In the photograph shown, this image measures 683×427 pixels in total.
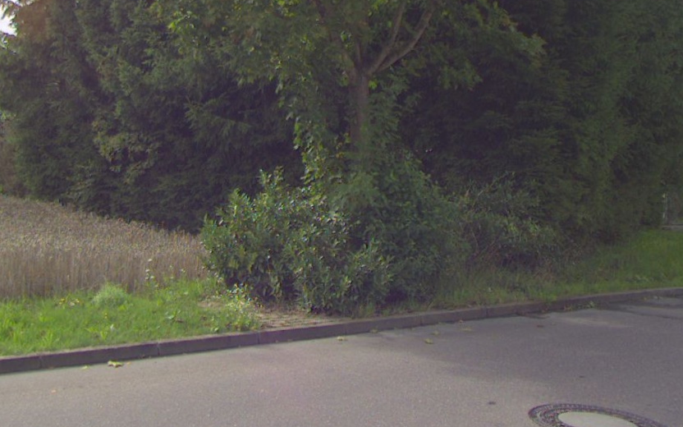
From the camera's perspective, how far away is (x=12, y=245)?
26.1ft

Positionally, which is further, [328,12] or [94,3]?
[94,3]

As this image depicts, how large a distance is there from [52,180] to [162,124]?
17.2ft

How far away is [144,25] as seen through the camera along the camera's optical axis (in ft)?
51.7

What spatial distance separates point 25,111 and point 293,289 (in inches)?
531

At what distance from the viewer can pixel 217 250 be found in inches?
342

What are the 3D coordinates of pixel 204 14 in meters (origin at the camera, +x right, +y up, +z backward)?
(-1.39, 1.95, -8.07)

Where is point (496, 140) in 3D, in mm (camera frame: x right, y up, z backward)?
(2120, 1017, -12132)

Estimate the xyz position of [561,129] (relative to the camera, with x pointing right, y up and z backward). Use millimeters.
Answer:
(2919, 1120, -11834)

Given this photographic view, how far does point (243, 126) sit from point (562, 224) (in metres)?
5.42

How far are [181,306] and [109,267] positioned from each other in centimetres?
168

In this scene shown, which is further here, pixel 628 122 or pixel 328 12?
pixel 628 122

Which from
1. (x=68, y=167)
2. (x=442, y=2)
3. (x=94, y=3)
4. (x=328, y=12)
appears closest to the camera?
(x=328, y=12)

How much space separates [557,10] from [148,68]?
23.0ft

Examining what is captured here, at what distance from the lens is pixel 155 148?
52.5 feet

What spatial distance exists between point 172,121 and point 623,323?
9405 millimetres

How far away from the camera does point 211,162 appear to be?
1515 cm

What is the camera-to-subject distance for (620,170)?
16106 millimetres

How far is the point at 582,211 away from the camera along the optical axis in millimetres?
12721

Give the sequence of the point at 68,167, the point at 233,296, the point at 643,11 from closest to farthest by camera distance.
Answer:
the point at 233,296
the point at 643,11
the point at 68,167

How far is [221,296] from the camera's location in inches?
319

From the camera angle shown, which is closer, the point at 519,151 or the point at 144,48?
the point at 519,151

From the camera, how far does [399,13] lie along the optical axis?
37.6 feet
